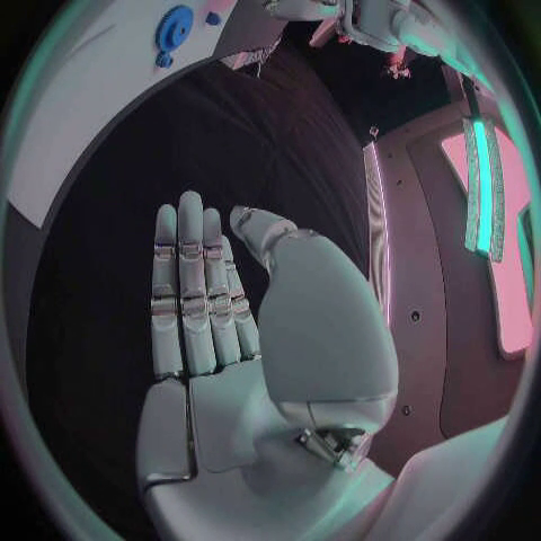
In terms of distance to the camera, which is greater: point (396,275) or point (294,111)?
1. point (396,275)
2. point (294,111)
1
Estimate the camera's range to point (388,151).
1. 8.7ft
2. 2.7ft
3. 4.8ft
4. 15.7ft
3
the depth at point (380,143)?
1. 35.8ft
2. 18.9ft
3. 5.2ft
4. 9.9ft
3
